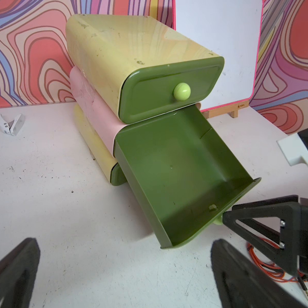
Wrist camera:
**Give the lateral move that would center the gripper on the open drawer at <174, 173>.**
Right: 84 millimetres

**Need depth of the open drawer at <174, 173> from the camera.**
315 millimetres

